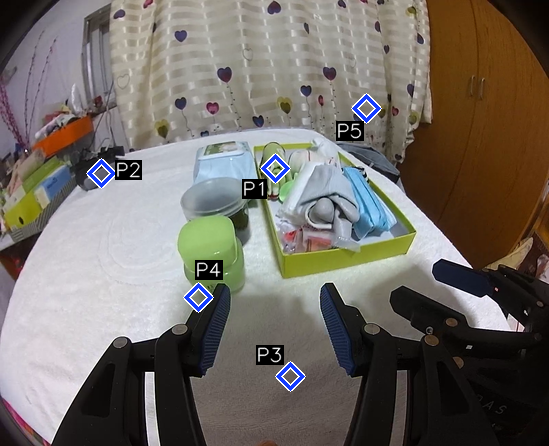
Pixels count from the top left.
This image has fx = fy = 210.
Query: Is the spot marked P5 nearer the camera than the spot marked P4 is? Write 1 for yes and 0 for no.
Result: 0
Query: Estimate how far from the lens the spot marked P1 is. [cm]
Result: From the lens, the spot marked P1 is about 25.7 centimeters away.
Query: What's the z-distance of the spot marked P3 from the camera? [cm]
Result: The spot marked P3 appears at a camera distance of 13.0 centimeters.
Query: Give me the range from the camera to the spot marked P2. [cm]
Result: The distance from the camera to the spot marked P2 is 37.9 centimeters.
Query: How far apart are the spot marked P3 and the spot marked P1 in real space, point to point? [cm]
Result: The segment joining the spot marked P3 and the spot marked P1 has a length of 22.5 centimeters.
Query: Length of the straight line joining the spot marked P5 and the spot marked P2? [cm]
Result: The 3D distance between the spot marked P5 and the spot marked P2 comes to 101.6 centimeters.
